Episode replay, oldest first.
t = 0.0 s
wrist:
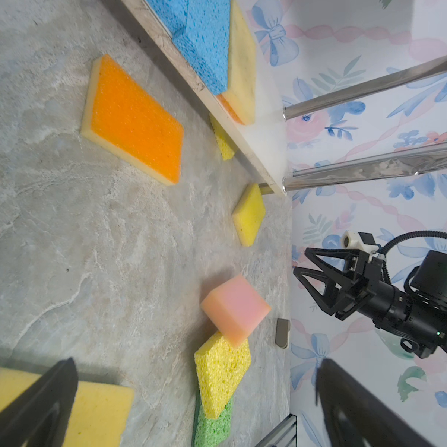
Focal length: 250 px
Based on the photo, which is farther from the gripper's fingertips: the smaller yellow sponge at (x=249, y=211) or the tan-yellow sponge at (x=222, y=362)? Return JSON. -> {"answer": "smaller yellow sponge"}
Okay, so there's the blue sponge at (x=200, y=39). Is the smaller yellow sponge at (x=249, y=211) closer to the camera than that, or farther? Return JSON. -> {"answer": "farther"}
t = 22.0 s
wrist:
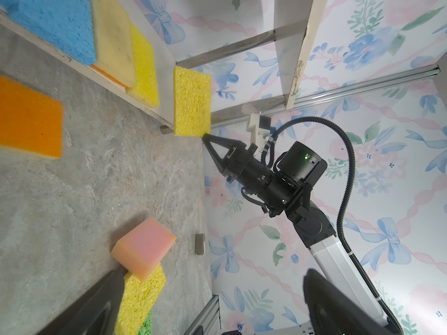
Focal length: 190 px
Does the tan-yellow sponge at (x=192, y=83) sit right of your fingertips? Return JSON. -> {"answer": false}
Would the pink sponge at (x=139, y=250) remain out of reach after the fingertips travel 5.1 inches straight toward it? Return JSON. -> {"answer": true}
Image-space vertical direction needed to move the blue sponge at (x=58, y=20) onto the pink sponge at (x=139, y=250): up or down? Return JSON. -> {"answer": "down"}
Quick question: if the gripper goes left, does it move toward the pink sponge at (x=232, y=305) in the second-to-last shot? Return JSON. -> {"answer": false}
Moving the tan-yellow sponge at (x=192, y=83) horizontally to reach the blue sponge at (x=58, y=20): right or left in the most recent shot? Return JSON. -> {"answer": "left"}
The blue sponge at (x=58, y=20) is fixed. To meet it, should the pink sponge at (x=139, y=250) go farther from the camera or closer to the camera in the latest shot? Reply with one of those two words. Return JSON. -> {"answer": "closer"}
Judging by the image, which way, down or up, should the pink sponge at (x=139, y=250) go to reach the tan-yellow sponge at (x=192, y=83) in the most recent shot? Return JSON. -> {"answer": "up"}
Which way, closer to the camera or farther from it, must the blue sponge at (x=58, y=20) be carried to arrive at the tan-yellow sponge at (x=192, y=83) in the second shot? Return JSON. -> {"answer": "farther"}
